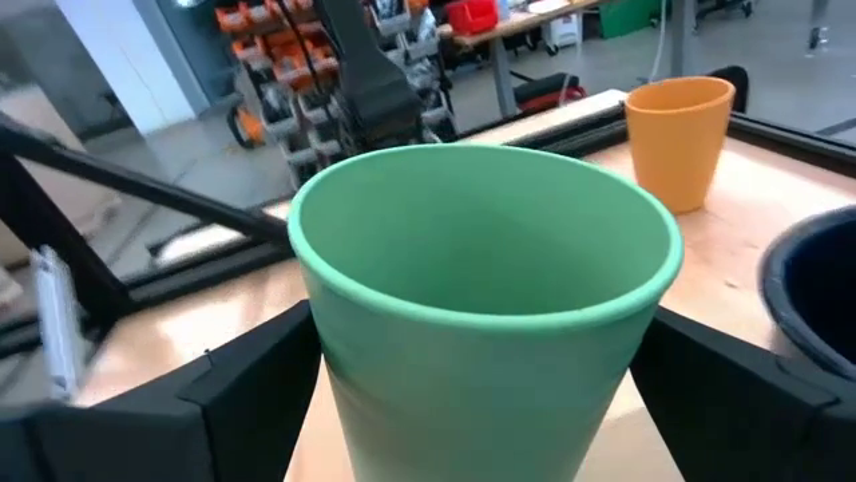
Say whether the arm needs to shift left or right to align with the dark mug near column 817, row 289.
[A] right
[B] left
[A] right

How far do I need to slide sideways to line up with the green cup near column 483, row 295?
0.8 cm right

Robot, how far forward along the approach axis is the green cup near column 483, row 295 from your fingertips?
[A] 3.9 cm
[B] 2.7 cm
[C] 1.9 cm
[A] 3.9 cm

